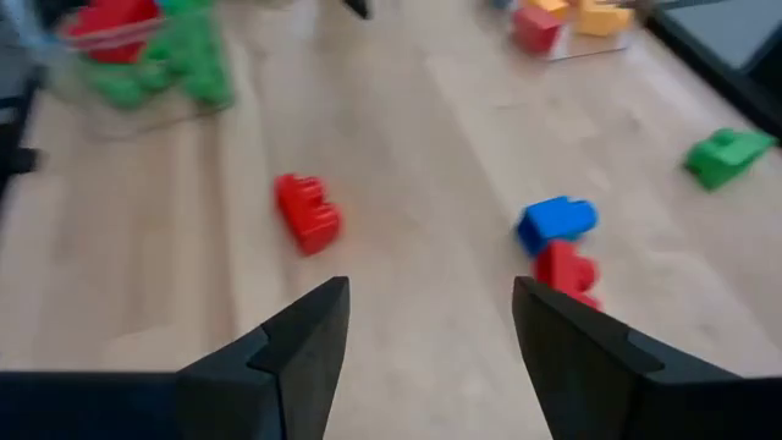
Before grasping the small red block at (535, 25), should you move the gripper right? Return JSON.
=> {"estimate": true}
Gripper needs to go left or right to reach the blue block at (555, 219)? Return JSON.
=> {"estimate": "right"}
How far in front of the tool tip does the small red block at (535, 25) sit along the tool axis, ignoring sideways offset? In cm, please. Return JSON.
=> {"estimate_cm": 40.7}
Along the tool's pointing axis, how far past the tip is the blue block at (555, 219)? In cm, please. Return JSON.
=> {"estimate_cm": 19.3}
